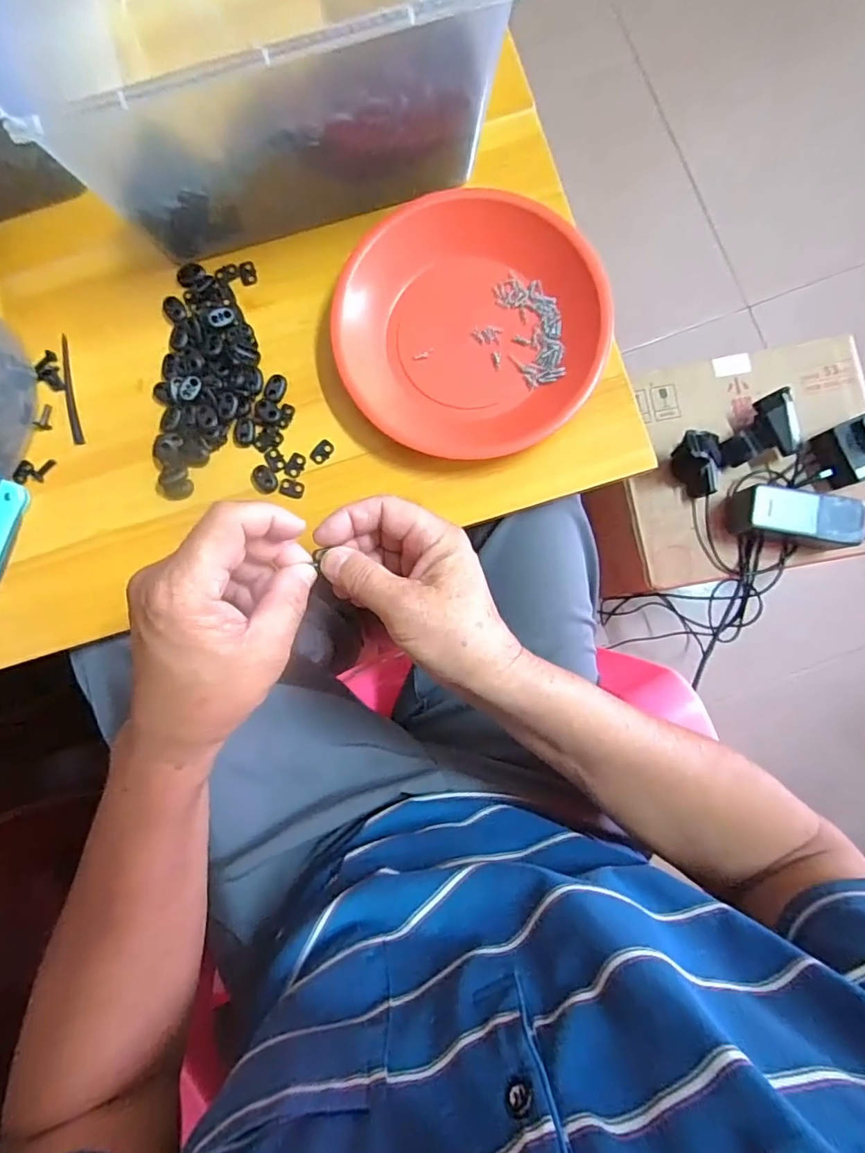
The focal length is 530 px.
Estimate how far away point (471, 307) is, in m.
0.37
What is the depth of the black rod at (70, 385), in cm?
41.2
